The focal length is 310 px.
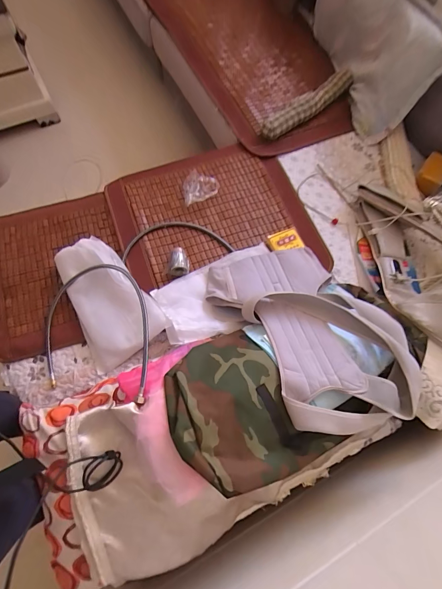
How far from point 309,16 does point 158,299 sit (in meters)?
1.360

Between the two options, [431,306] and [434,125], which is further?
[434,125]

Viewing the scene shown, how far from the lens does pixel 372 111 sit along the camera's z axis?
1094 mm

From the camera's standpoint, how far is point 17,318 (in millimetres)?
827

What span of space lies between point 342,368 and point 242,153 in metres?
0.790

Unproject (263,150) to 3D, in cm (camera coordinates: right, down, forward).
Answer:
(14.8, -50.8, 110.5)

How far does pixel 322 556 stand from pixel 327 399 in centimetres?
27.7

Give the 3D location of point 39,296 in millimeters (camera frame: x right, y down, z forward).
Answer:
(-498, 5, 855)

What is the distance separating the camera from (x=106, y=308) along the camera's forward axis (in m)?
0.824

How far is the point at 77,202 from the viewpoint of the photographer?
968 millimetres

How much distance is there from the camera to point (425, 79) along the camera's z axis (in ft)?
3.050

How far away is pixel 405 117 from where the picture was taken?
102.6 cm

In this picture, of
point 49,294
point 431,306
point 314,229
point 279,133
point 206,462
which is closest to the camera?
point 206,462

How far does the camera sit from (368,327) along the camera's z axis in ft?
2.337

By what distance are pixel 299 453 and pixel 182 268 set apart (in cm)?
53.5

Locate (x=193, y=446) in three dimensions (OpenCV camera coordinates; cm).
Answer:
(-5.1, 28.1, 57.1)

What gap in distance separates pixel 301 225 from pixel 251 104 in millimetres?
525

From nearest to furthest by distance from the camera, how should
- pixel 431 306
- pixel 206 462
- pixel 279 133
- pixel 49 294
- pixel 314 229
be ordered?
pixel 206 462, pixel 431 306, pixel 49 294, pixel 314 229, pixel 279 133

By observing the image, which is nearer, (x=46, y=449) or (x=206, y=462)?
(x=206, y=462)

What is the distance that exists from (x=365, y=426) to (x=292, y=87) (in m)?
1.232

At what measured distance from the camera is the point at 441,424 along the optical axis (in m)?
0.702

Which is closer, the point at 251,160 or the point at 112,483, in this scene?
the point at 112,483

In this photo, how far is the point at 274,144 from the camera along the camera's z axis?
1.123 metres
